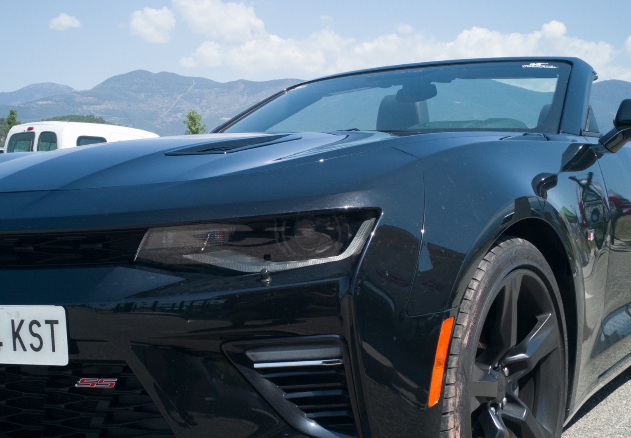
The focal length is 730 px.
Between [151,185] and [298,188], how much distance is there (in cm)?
31

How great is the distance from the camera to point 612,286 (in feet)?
7.59

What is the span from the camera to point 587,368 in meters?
2.17

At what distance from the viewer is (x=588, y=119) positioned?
2.67 meters

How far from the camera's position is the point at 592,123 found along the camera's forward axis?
8.99ft

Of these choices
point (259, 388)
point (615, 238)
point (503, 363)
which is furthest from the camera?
point (615, 238)

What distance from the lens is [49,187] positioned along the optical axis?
157 cm

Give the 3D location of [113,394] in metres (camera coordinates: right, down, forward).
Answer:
(-0.40, 0.34, 1.39)

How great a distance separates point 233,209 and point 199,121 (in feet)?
176

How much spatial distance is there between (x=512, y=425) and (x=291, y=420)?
28.0 inches

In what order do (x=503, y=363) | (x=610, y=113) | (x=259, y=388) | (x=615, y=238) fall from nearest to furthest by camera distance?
(x=259, y=388), (x=503, y=363), (x=615, y=238), (x=610, y=113)

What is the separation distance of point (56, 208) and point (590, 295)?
150 cm

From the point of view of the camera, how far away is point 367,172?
4.83ft

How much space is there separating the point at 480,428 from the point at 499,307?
0.29 m

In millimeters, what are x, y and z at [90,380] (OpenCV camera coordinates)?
(-440, 315, 1393)

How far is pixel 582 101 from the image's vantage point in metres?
2.58

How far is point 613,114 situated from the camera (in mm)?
2993

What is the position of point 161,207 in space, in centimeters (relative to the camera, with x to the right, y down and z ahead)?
(-30, -2, 140)

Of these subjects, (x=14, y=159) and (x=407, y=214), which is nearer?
(x=407, y=214)

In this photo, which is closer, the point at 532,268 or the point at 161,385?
the point at 161,385

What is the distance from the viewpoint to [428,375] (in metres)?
1.41

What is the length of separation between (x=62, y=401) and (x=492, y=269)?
0.95m

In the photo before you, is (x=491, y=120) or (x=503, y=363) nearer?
(x=503, y=363)
